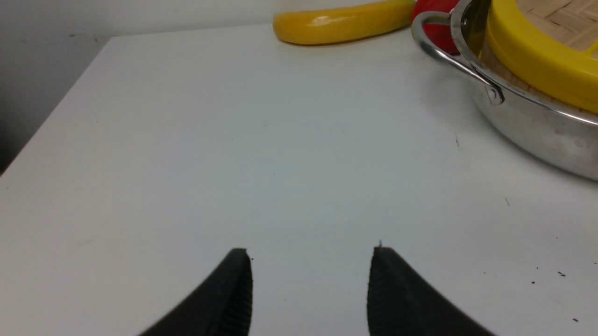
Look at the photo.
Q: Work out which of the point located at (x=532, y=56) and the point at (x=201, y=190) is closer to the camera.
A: point located at (x=532, y=56)
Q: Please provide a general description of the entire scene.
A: The photograph shows a largely empty, pale tabletop, with two dark gripper fingers visible at the bottom edge. A long yellow item lies near the far edge, and a shiny metal container with a loop handle stands at the right, partly out of view. The container holds a yellow curved item and something with a woven, tan surface, and part of a red object is visible beside it.
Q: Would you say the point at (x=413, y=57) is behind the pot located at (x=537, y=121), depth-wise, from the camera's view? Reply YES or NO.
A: YES
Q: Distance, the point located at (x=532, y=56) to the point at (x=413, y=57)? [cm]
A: 18.1
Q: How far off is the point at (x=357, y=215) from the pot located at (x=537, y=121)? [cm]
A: 13.2
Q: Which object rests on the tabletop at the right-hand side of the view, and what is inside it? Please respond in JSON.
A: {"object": "shiny metal container with a loop handle", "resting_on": "tabletop", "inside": ["yellow curved item", "tan item with a woven surface"]}
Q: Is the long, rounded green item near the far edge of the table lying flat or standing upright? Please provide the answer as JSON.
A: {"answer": "lying flat", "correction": "The long, rounded item near the far edge of the table is yellow, not green."}
